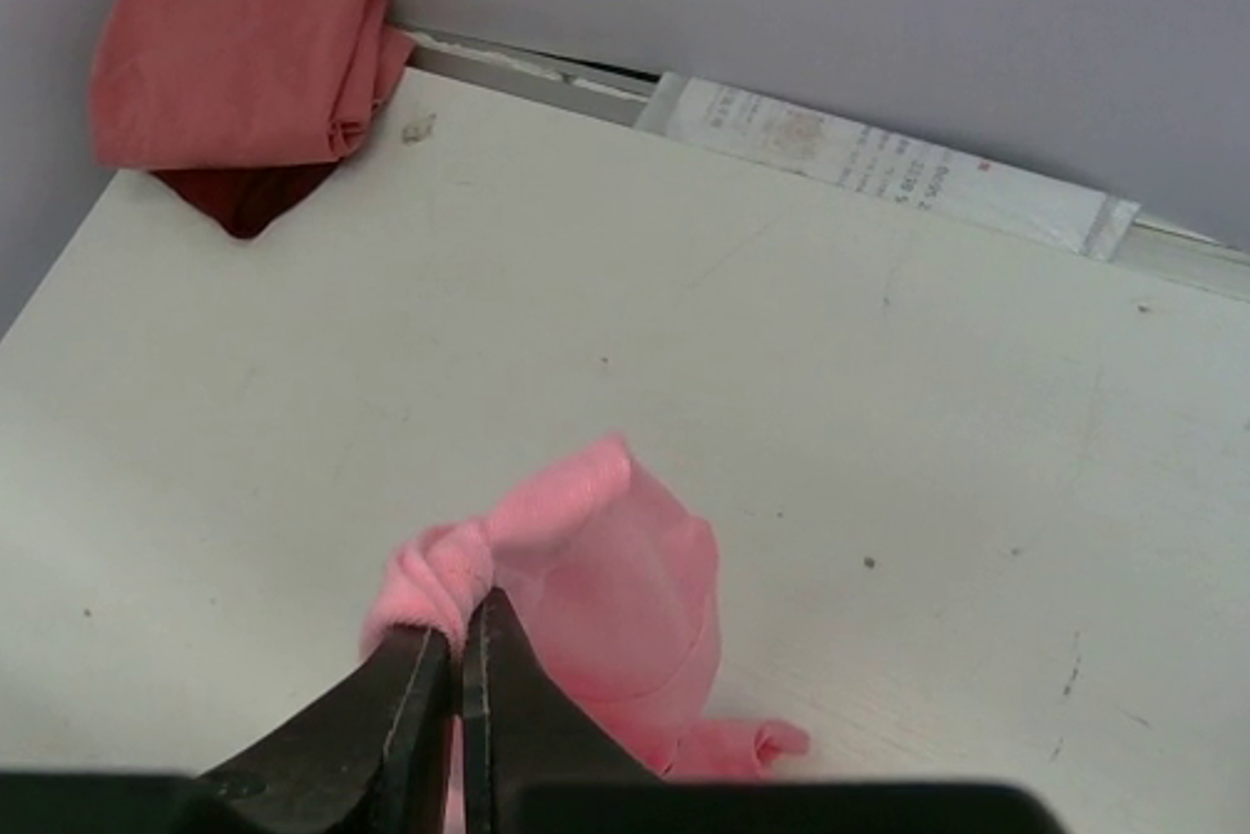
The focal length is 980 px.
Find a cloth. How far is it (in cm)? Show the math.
Pixel: (265, 58)
Edge pixels: (90, 83), (409, 42)
Size in the image = sqrt((409 - 90)^2 + (83 - 42)^2) = 322 px
Physical size ≈ 25.2 cm
Distance = focal length * physical size / size in the image = 980 * 25.2 / 322 = 76.7 cm
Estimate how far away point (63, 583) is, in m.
0.719
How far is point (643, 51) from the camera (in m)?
0.695
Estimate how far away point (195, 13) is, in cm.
76.2
